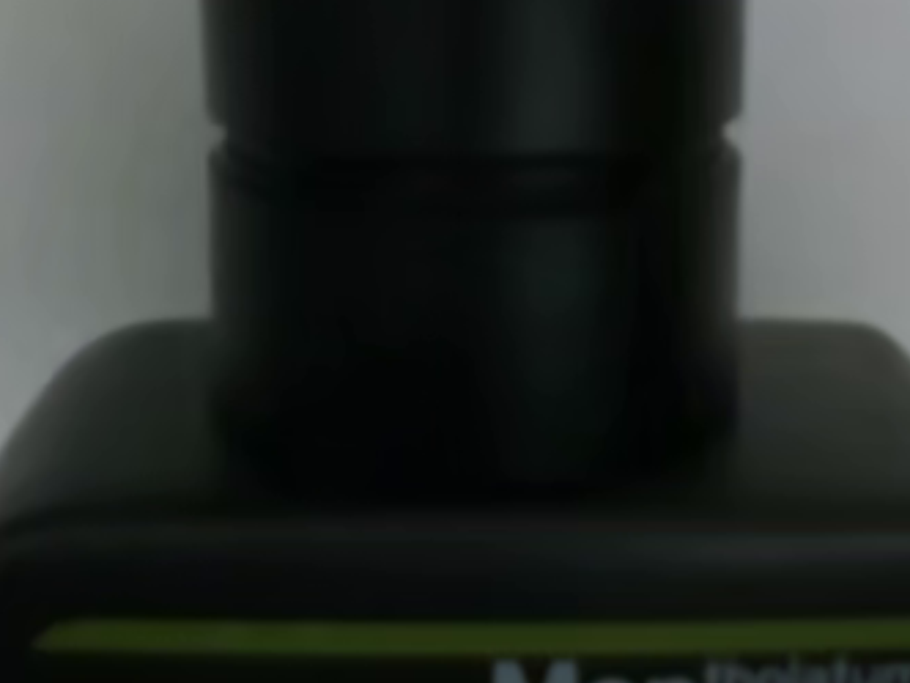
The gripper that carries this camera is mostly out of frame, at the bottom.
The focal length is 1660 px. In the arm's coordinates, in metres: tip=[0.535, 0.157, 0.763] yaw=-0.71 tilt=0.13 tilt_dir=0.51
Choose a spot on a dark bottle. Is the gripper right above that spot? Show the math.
Dark bottle: at (478, 574)
Going straight down, the gripper lands at: (463, 670)
Gap right in the picture ≈ -0.002 m
Gap up in the picture ≈ 0.022 m
Picture right, in the arm's axes = (cos(yaw), sin(yaw)) = (cos(-0.71), sin(-0.71)) = (0.758, -0.652)
Picture up, in the arm's axes = (-sin(yaw), cos(yaw)) = (0.652, 0.758)
Move = gap right · picture right + gap up · picture up = -0.002 · (0.758, -0.652) + 0.022 · (0.652, 0.758) = (0.013, 0.018) m
Target = tip + move = (0.535, 0.157) + (0.013, 0.018) = (0.548, 0.175) m
Length of the move = √(0.013² + 0.018²) = 0.022 m
Lined up (within 0.02 m)? 0.022 ≥ 0.02, so no
